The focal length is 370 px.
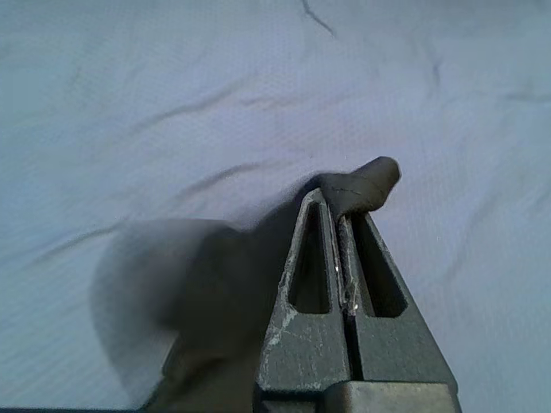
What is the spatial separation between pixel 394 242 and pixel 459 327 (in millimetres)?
85

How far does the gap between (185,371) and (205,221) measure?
12.4cm

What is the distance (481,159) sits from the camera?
360 millimetres

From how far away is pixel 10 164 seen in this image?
0.369m

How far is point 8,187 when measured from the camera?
0.357 metres

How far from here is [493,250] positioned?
1.040 feet

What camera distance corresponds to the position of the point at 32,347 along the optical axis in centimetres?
29.2

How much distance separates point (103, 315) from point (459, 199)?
1.065 feet

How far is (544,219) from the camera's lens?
0.329m

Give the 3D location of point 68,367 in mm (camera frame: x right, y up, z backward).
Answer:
(-153, -120, -285)

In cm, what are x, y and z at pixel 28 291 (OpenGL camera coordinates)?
(-19.9, -6.9, -31.2)

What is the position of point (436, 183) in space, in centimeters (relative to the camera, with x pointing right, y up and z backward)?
(15.5, 2.2, -34.8)

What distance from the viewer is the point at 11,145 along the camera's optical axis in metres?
0.379

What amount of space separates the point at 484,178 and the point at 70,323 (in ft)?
1.263

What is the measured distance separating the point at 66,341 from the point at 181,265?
0.100 meters

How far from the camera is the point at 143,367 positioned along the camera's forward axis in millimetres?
285

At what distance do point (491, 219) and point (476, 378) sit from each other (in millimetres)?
140

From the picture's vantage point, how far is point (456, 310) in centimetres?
29.5
